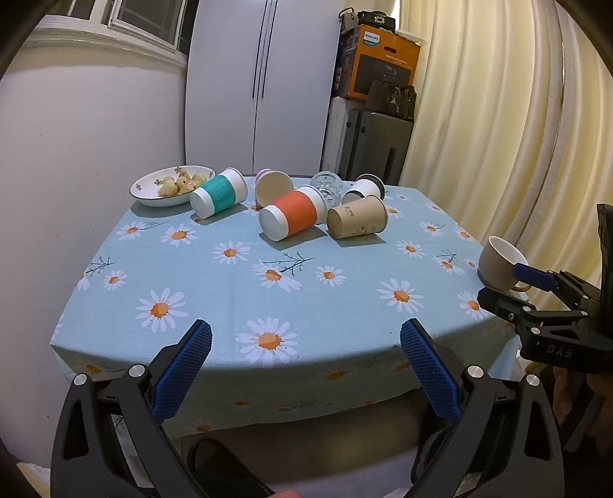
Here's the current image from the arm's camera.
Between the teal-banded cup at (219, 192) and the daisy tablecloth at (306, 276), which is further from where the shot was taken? The teal-banded cup.
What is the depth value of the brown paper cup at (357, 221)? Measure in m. 0.371 m.
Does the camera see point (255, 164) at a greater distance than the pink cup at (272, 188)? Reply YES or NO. YES.
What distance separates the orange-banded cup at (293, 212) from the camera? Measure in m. 0.347 m.
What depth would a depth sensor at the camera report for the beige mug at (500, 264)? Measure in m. 0.305 m.
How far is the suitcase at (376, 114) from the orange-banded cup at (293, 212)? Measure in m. 1.087 m.
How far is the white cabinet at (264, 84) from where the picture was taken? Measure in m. 1.259 m.
